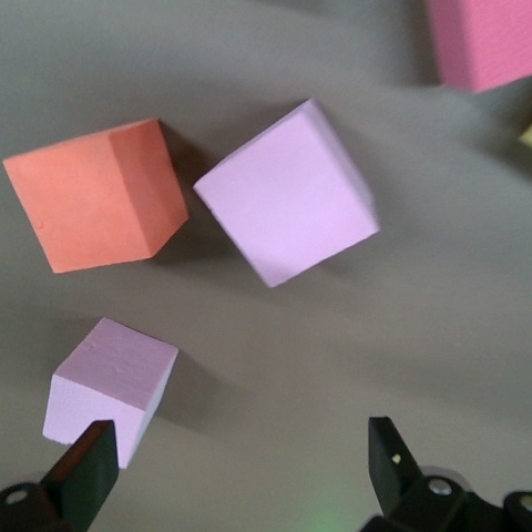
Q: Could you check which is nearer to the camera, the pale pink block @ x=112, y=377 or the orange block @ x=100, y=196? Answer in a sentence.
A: The orange block is closest.
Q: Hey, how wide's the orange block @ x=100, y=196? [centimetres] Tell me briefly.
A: Around 7.9 centimetres across.
